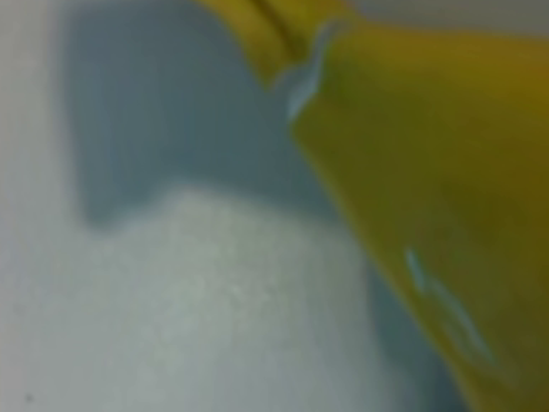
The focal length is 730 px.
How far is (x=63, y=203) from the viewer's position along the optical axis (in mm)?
145

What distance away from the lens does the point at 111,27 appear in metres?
0.14

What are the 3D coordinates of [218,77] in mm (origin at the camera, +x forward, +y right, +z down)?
(136, -10, -24)

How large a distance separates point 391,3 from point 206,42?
34mm

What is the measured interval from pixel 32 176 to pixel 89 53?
27 mm

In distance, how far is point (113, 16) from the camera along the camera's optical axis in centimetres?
13.6

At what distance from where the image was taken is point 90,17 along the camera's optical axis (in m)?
0.14

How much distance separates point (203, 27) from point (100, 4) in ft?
0.06

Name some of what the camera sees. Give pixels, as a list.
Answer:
- banana (531, 268)

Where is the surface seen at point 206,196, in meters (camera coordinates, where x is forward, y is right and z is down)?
(0.142, -0.013, -0.002)

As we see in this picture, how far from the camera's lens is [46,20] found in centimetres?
13.7

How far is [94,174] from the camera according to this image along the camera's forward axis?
0.14 m

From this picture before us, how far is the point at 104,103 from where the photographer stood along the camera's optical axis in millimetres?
140

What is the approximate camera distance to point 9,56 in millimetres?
139
